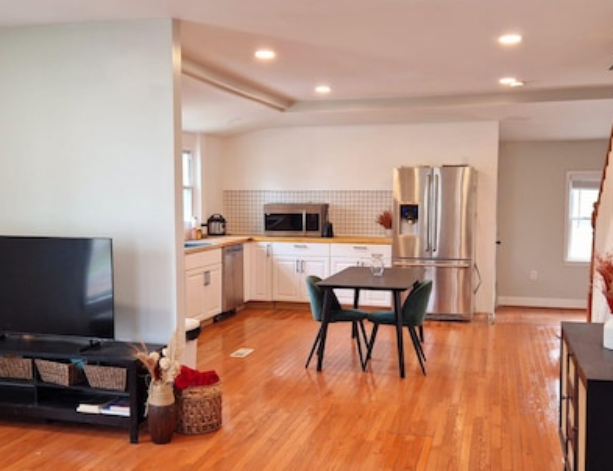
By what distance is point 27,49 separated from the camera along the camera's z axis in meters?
4.13

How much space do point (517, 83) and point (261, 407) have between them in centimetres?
380

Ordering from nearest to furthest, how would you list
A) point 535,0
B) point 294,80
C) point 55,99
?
point 535,0
point 55,99
point 294,80

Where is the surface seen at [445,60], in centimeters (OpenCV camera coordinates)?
(109, -137, 493)

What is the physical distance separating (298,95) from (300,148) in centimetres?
139

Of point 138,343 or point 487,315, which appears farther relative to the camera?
point 487,315

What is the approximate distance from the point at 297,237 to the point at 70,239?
14.0ft

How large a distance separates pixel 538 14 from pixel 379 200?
4332mm

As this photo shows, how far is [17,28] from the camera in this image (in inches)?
163

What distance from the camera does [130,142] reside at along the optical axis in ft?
13.1

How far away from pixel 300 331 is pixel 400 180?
2077 millimetres

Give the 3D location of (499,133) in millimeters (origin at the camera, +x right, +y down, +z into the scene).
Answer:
(2375, -1251, 7715)

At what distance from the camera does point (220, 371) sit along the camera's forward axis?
5115 millimetres

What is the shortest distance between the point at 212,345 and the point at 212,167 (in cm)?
286

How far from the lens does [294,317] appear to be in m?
7.47

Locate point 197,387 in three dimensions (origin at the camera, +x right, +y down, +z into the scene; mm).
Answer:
(-647, 905, 3752)

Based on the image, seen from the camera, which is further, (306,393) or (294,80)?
(294,80)

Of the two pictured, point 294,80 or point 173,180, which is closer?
point 173,180

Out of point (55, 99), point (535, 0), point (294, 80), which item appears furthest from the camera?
point (294, 80)

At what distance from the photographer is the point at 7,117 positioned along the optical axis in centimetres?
420

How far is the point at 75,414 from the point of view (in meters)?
3.77

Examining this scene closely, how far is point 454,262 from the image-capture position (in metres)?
7.08

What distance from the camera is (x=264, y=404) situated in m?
4.27
